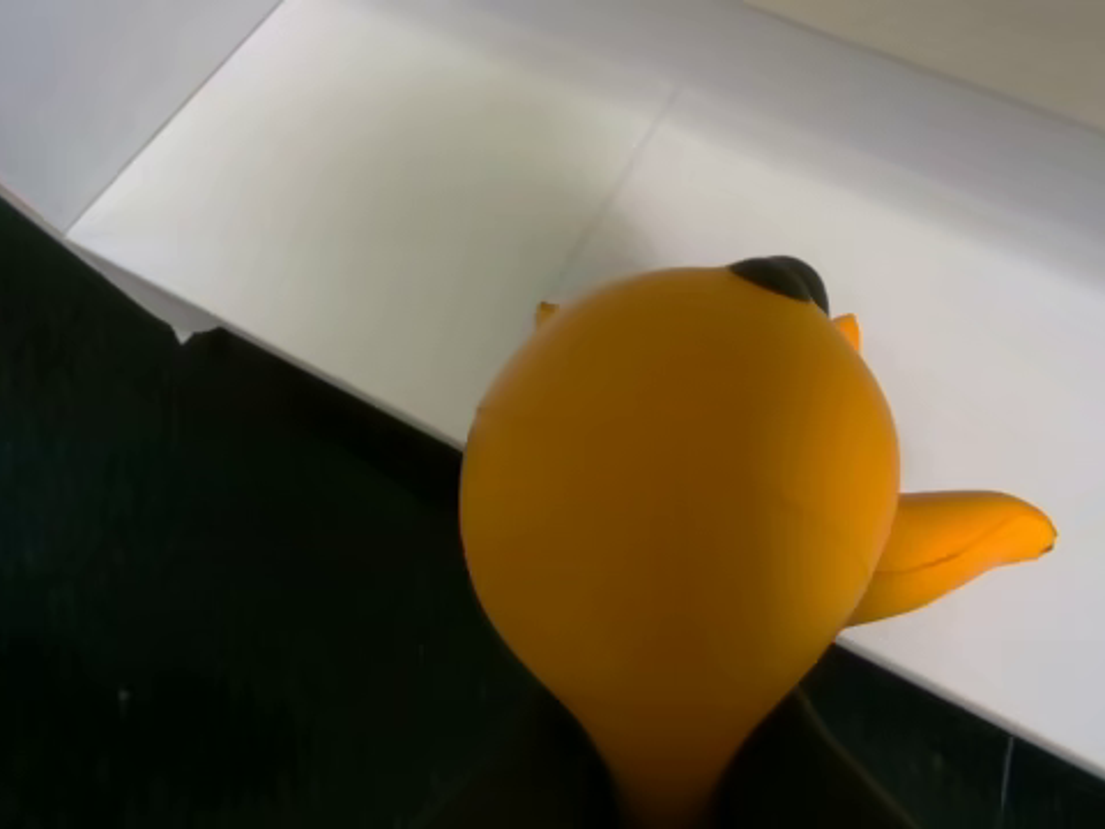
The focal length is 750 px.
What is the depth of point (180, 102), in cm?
27.5
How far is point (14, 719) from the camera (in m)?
0.28
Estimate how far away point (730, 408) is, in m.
0.07
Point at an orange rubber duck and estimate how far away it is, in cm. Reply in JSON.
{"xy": [680, 519], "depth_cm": 7.0}
